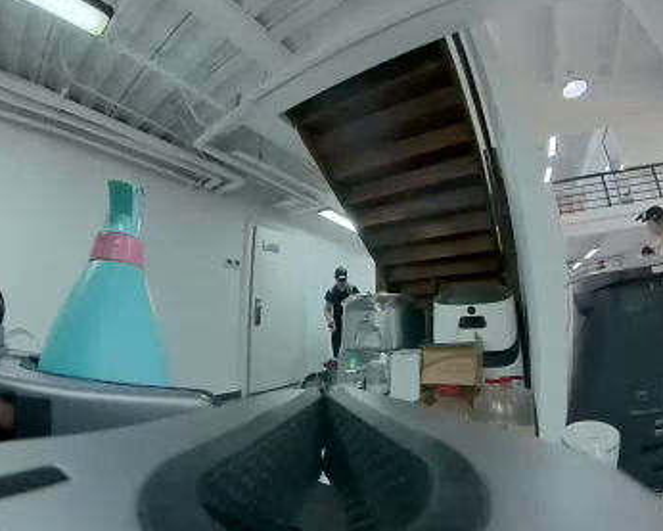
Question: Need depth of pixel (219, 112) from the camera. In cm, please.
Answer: 217 centimetres

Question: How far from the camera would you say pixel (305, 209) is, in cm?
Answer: 377 centimetres

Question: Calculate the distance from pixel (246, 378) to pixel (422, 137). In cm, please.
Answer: 293 centimetres

